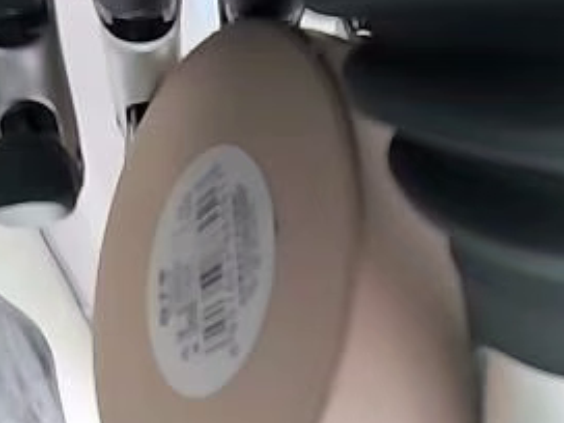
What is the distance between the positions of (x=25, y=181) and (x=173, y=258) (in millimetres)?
37

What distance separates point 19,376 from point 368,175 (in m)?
0.38

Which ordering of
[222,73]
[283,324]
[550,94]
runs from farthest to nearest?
[222,73] → [283,324] → [550,94]

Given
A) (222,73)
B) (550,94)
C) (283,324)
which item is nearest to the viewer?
(550,94)

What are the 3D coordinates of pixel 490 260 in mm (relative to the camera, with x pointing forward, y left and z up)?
(67, -21, -5)

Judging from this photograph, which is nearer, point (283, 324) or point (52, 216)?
point (283, 324)

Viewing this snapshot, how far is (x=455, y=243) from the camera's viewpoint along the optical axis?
0.232 ft

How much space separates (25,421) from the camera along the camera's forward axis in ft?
1.23

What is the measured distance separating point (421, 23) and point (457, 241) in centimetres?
2.3

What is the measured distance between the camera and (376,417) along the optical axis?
8.4 centimetres

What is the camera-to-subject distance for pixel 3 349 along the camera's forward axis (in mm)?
390

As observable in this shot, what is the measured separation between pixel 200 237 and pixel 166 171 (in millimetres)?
21

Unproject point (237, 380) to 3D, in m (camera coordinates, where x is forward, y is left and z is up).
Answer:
(0.094, 0.007, -0.025)

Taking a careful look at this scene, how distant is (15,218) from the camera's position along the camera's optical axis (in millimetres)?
128

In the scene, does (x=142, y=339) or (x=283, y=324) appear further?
(x=142, y=339)

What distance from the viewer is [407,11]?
0.203 feet

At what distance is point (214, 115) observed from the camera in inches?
4.49

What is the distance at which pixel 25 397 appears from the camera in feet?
1.30

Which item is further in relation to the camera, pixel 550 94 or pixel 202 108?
pixel 202 108

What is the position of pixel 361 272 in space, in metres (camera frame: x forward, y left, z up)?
(0.082, -0.010, -0.008)

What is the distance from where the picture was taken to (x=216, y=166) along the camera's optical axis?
110 millimetres

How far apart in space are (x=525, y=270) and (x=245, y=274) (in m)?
0.04
